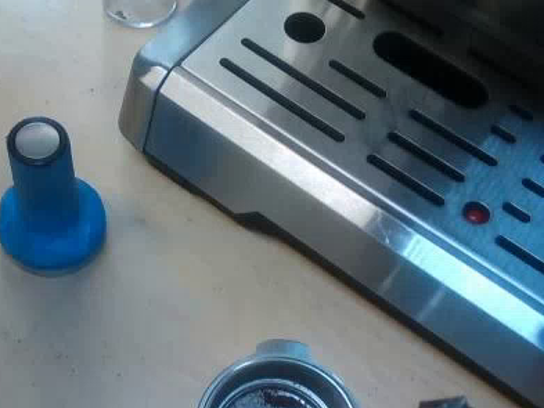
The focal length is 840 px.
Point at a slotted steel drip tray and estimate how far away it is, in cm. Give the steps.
Pixel: (386, 130)
Endpoints: (350, 274), (513, 38)
Size in the image = √((513 - 350)² + (274 - 38)²) = 287 px
Actual size ≈ 13.4 cm
Distance from the camera = focal length · actual size / size in the image = 840 · 13.4 / 287 = 39.2 cm
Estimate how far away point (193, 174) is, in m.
0.389
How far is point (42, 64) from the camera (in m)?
0.447
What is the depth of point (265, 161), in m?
0.358
